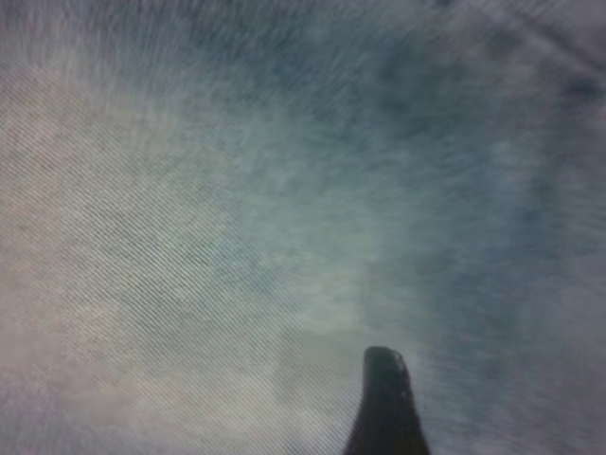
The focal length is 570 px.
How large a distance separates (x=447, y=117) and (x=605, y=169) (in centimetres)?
4.6

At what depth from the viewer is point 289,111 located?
0.506 ft

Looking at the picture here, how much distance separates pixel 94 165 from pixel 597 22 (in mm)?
138

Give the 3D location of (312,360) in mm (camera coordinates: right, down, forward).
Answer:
(4, 37, 168)

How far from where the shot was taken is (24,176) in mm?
157

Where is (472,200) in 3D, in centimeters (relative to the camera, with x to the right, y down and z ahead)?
(4.8, -0.9, 16.0)

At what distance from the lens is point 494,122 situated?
0.156 m

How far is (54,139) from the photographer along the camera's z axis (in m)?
0.155

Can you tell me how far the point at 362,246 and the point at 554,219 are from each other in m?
0.054

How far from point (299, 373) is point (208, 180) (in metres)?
0.062

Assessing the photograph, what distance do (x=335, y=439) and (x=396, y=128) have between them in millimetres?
92

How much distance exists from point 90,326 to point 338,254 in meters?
0.074

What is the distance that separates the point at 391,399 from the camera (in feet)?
0.331

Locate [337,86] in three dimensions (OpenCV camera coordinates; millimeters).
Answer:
(11, -39, 153)

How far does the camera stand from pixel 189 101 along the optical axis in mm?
154

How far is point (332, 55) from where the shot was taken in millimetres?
152

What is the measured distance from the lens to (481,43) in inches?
6.00

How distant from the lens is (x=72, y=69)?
0.152 m
